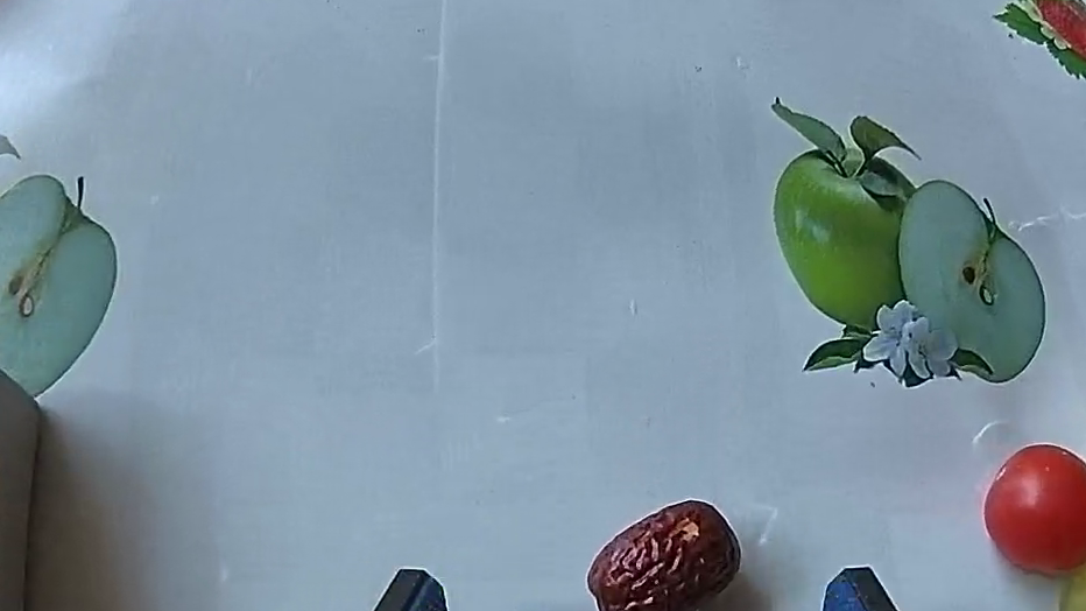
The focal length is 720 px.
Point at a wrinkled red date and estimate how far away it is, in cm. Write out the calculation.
Location: (662, 561)
Endpoints: (595, 603), (732, 530)
Apparent size = sqrt((732 - 595)^2 + (603 - 530)^2) = 155 px
Actual size: about 2.9 cm
Distance from the camera = focal length * actual size / apparent size = 720 * 2.9 / 155 = 13.5 cm
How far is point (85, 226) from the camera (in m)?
0.136
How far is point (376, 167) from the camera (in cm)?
15.5
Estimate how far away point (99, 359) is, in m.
0.131
